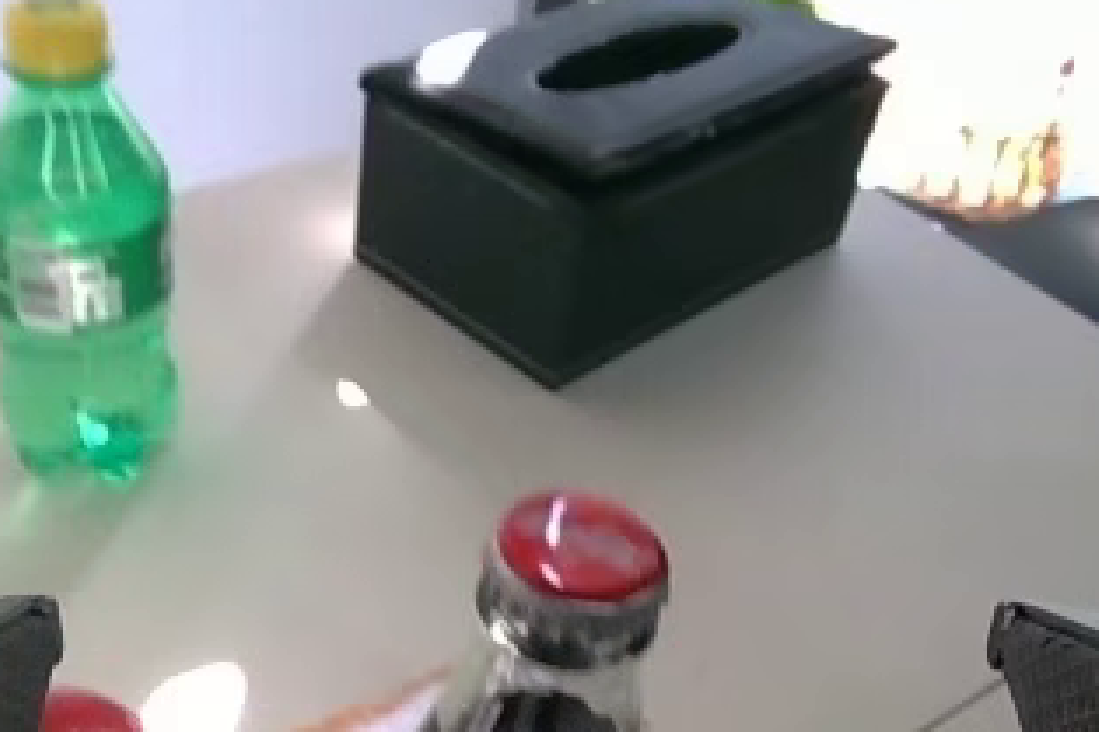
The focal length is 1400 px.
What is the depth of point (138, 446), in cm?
51.4
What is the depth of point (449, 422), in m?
0.565
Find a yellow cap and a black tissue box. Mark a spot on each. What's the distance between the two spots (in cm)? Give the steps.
Yellow cap: pixel (57, 36), depth ~ 42.4 cm
Black tissue box: pixel (621, 169), depth ~ 53.1 cm
Difference in the image plane ~ 19.0 cm
Depth difference = 53.1 - 42.4 = 10.7 cm
Distance = sqrt(difference in the image plane**2 + depth difference**2) = sqrt(19.0**2 + 10.7**2) = 21.8 cm
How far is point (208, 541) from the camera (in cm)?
49.7
